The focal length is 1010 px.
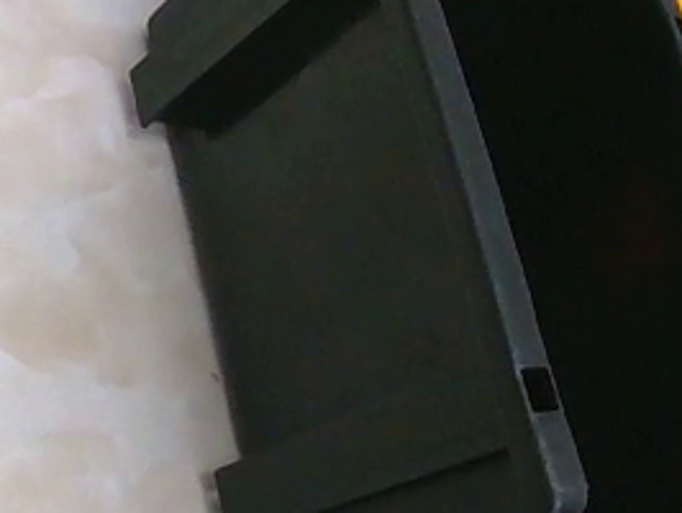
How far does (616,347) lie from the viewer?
25.8 cm

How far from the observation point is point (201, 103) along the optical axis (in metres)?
0.217

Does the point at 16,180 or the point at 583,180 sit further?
the point at 583,180

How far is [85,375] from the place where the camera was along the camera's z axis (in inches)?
7.46

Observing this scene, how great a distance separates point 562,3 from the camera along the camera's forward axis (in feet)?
0.868

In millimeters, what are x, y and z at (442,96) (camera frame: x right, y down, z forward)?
(16, -25, 163)

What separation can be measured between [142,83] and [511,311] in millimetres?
111

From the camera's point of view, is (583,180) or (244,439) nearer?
(244,439)

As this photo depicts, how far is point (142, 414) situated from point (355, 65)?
0.254 feet

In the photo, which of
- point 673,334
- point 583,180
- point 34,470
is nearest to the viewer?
point 34,470

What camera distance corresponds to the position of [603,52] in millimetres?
266

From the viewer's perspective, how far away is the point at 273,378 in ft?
0.649

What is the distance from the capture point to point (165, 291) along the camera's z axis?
0.693ft

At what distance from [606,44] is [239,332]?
5.05 inches

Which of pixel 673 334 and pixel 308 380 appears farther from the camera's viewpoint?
pixel 673 334

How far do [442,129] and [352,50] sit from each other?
0.103 ft

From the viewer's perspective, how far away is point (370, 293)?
0.176 meters

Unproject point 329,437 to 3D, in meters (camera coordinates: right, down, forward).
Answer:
(-0.002, 0.032, 0.175)

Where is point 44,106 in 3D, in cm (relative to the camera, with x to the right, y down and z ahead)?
(-6.1, -3.1, 20.9)

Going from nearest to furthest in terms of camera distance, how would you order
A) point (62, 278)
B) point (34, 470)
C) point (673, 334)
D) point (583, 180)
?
point (34, 470), point (62, 278), point (673, 334), point (583, 180)

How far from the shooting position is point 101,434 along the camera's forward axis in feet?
0.612

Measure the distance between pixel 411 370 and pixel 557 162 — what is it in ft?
0.408

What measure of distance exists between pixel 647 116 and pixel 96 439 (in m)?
0.157
